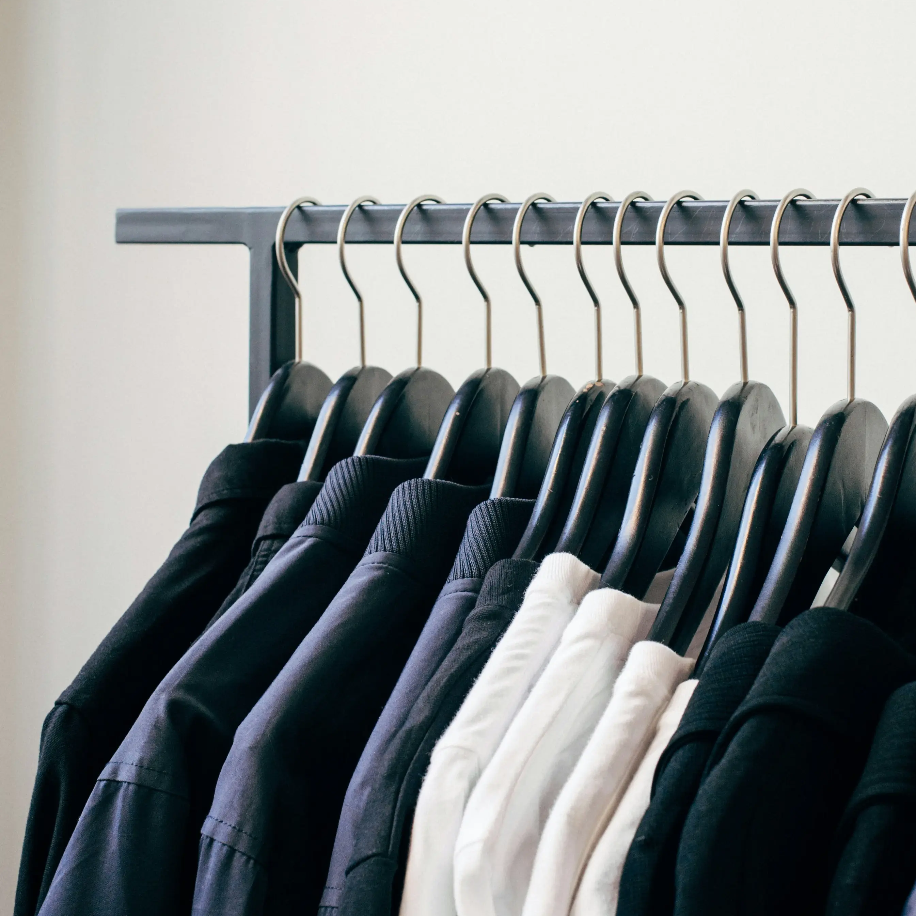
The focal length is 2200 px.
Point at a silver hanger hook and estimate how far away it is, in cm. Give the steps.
Position in the image: (789, 296)
Edges: (786, 193), (792, 423)
Span in the image = sqrt((792 - 786)^2 + (423 - 193)^2) = 230 px
Actual span: about 11.0 cm
Depth = focal length * actual span / span in the image = 2200 * 11.0 / 230 = 105.2 cm
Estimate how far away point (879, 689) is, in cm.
90.9
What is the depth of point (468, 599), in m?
1.003
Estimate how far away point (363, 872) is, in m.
0.919
